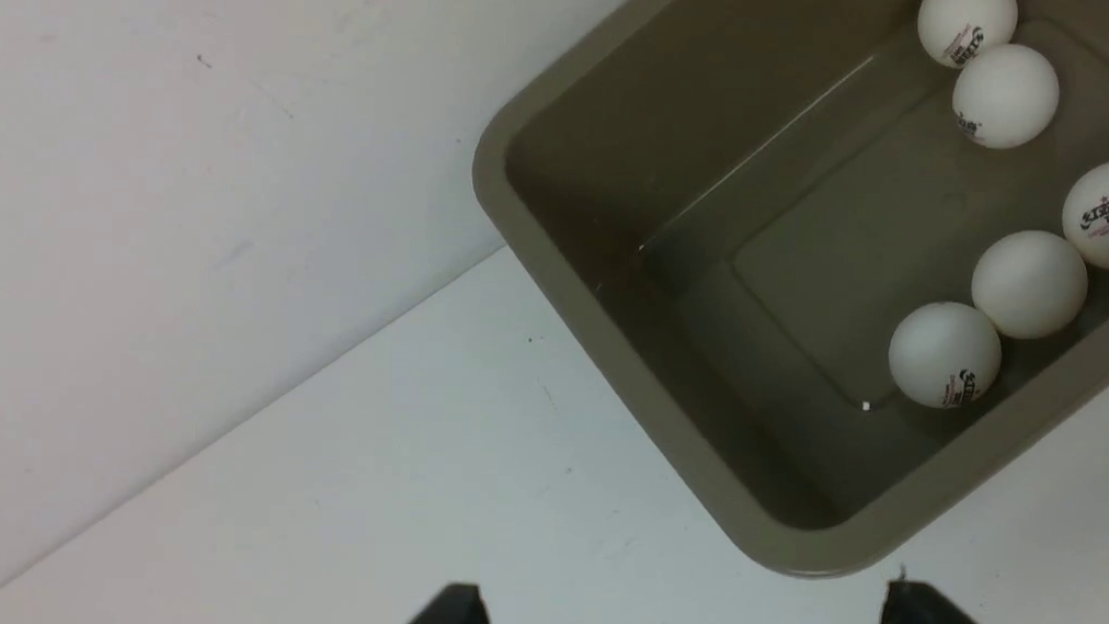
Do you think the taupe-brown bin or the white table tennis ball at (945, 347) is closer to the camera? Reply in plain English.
Looks like the white table tennis ball.

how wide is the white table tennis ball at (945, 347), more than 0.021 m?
yep

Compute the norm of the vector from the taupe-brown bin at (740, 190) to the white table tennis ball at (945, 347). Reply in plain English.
My estimate is 0.129 m.

